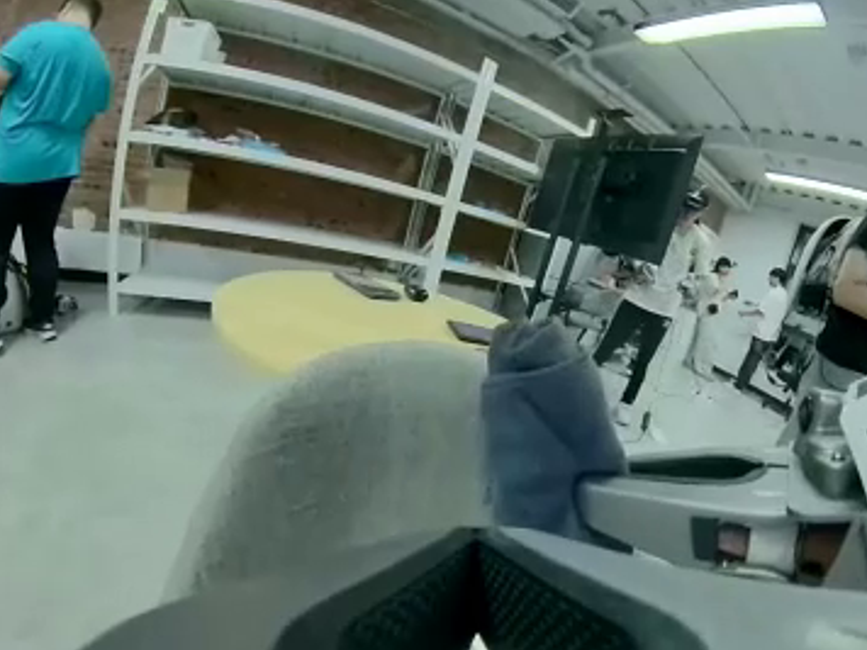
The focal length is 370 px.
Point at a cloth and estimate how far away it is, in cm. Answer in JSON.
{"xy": [541, 427], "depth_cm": 16.9}
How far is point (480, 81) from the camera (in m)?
2.029
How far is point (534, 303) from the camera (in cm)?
228.0
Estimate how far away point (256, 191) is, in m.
2.238
